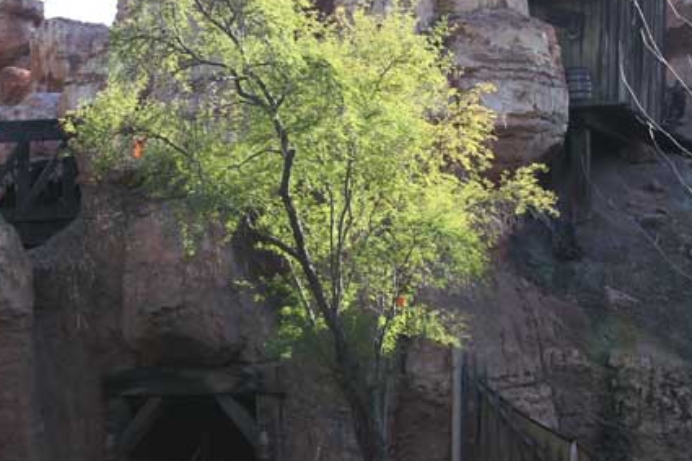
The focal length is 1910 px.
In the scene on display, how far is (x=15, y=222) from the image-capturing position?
86.3ft

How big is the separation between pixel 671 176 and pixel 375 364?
15002 millimetres

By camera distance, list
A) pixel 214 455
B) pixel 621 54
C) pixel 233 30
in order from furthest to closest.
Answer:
1. pixel 621 54
2. pixel 214 455
3. pixel 233 30

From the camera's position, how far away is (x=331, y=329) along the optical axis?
69.0ft

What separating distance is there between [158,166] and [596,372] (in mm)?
8495

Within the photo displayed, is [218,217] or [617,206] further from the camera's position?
[617,206]

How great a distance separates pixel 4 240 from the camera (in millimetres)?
23177

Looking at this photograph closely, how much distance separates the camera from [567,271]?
31.1m

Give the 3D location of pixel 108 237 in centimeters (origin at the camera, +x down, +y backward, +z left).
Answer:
(9, -2432, 304)

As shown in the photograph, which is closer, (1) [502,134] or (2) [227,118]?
(2) [227,118]

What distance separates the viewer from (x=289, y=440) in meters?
23.2

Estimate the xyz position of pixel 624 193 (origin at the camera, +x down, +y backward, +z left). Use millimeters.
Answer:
(-680, -34558, -4991)

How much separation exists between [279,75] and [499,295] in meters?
7.36

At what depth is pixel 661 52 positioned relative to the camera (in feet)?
115

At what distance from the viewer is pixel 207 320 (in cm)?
2338

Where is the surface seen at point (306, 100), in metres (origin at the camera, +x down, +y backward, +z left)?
(-1.42, -20.68, 0.42)

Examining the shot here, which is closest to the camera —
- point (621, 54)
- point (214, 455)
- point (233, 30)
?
point (233, 30)

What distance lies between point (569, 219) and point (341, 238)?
452 inches

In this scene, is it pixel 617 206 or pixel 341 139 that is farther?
pixel 617 206

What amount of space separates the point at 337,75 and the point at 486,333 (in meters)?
6.41

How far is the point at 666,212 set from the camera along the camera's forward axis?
3414 centimetres

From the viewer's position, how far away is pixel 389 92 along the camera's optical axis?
2131 centimetres

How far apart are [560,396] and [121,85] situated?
8.50 m
